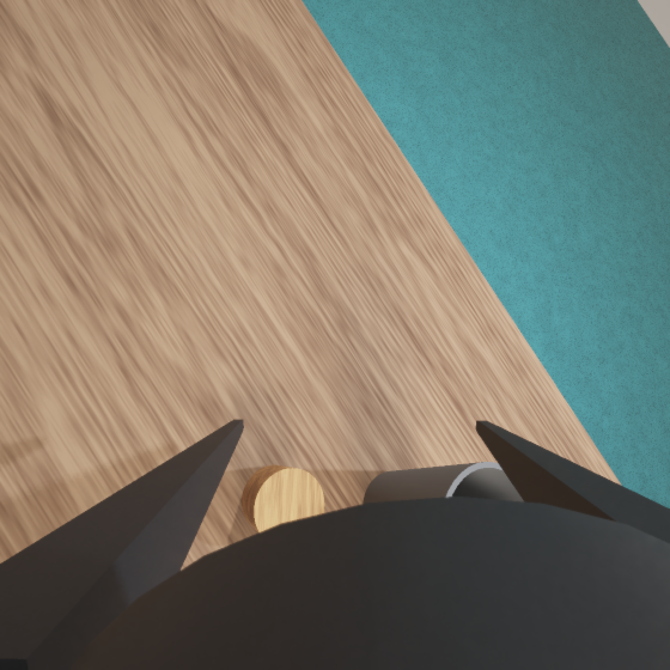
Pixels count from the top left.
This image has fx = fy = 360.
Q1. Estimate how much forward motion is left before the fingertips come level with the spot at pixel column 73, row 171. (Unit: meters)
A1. Roughly 0.129 m.

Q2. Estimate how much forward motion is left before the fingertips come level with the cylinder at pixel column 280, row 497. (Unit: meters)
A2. Roughly 0.049 m.

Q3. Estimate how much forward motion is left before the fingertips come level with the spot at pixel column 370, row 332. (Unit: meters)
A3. Roughly 0.169 m.

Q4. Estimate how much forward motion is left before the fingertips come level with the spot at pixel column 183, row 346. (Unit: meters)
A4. Roughly 0.106 m.

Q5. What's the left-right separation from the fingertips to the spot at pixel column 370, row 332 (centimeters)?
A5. Right by 2.0 cm.

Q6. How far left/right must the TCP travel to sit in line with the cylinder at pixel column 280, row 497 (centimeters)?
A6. Left by 4.1 cm.

